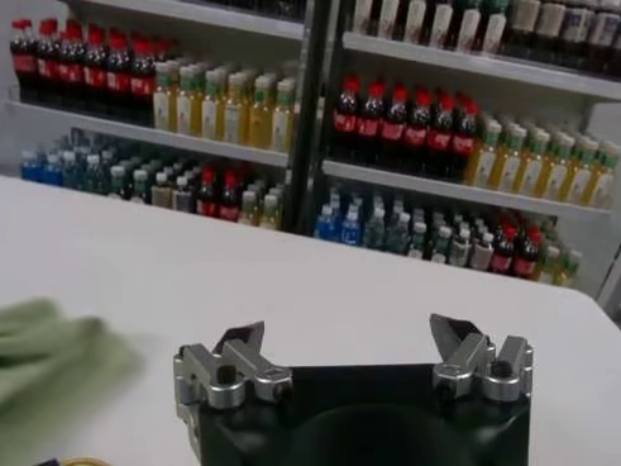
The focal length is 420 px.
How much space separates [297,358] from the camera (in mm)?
367

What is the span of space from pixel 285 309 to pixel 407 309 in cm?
13.7

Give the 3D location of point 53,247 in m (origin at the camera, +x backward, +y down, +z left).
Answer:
(-0.479, 0.016, 0.281)

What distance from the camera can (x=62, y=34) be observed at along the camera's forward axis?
1299mm

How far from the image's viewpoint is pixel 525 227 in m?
1.332

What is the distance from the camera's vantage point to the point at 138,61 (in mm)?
1265

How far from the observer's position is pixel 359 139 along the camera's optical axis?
4.115 feet

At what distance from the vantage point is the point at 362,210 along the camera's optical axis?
4.635ft

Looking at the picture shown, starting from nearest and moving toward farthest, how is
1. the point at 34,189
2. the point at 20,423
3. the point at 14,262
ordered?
the point at 20,423 → the point at 14,262 → the point at 34,189

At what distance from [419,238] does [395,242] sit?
0.076 metres

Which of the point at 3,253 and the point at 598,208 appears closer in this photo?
the point at 3,253

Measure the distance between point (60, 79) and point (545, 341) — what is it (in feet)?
4.737

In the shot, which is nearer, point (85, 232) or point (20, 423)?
point (20, 423)

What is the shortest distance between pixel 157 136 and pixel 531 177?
112.8 centimetres

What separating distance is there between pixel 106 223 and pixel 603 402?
1.909 feet

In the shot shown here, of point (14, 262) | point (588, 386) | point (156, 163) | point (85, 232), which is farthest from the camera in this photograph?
point (156, 163)

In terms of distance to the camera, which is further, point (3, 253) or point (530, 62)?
point (530, 62)

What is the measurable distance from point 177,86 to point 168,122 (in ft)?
0.371

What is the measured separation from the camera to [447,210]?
146.7 centimetres

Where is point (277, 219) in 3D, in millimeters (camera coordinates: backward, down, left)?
(-1374, -43, 103)

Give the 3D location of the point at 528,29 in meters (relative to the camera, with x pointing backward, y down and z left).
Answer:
(-1.101, -0.553, -0.593)

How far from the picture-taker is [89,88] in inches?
51.48

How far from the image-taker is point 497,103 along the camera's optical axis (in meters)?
1.419
